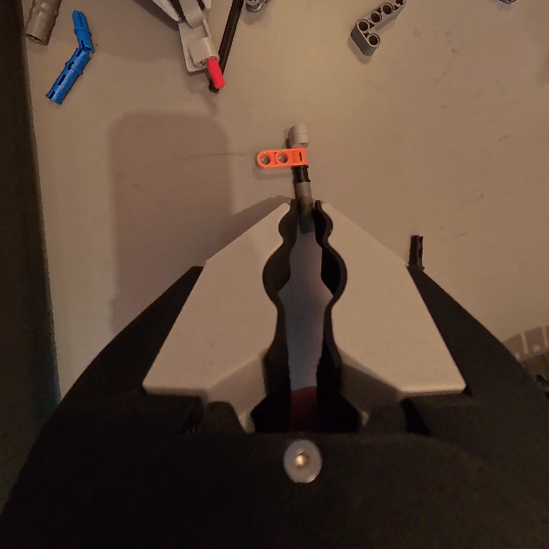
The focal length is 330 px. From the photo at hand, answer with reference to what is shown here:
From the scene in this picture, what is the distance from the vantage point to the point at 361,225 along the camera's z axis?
0.516ft

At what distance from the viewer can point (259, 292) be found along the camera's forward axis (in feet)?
0.285

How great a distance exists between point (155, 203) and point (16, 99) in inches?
2.41

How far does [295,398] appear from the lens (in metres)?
0.162

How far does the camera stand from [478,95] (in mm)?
157

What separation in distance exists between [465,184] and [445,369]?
135 millimetres

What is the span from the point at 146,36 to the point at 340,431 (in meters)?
0.201

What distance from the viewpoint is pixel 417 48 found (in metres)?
0.151

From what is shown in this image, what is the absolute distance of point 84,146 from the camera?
0.458ft

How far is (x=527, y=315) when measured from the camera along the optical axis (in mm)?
173

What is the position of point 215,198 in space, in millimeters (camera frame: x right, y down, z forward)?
(-26, -36, 148)

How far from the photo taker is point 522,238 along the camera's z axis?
0.552 feet

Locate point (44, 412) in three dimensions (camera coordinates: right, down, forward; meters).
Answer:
(-0.085, 0.050, 0.140)

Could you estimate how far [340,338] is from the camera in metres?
0.075

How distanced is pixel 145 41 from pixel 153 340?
13.4 centimetres

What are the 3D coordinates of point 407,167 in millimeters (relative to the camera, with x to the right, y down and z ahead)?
(70, -56, 157)
